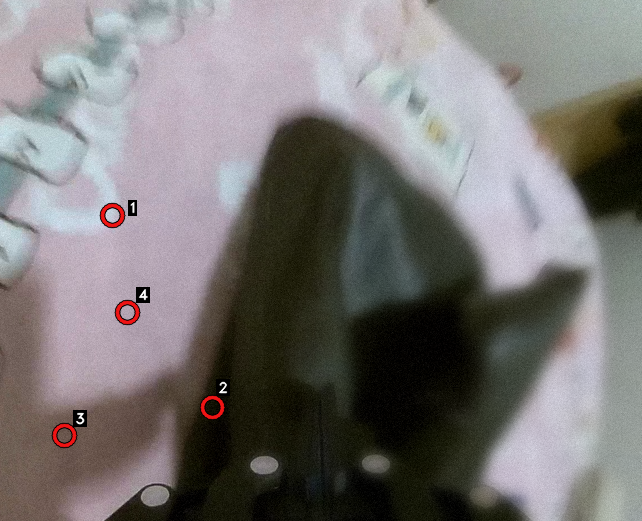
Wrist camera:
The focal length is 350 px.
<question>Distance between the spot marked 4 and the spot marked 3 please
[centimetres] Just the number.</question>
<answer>5.8</answer>
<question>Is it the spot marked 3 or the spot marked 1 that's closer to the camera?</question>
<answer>spot marked 3</answer>
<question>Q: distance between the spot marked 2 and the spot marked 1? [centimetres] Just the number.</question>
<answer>9.4</answer>
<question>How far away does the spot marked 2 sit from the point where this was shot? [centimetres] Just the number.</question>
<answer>13.1</answer>
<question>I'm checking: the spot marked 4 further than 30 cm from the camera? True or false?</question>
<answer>False.</answer>
